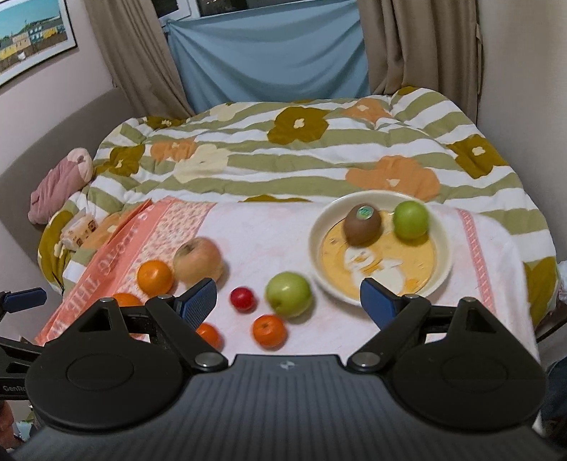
farther from viewpoint point (164, 107) vs point (344, 306) = Point (164, 107)
farther from viewpoint point (275, 279) vs point (283, 18) = Point (283, 18)
farther from viewpoint point (429, 365) vs point (156, 30) = Point (156, 30)
camera range to point (118, 63) = 121.6 centimeters
point (164, 107)–point (283, 18) distance = 91.7 centimeters
point (275, 279) → point (156, 30) length = 162.7 centimeters
